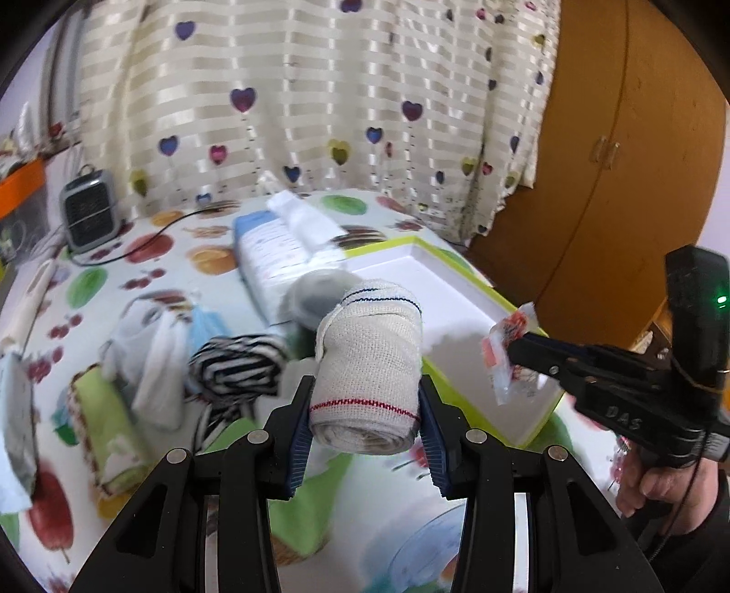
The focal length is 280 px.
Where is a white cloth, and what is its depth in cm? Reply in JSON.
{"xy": [363, 406], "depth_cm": 8.5}
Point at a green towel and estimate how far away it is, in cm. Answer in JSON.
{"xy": [300, 522], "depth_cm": 13.2}
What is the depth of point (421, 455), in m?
0.20
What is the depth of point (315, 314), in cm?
21.0
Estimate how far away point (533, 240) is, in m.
0.89
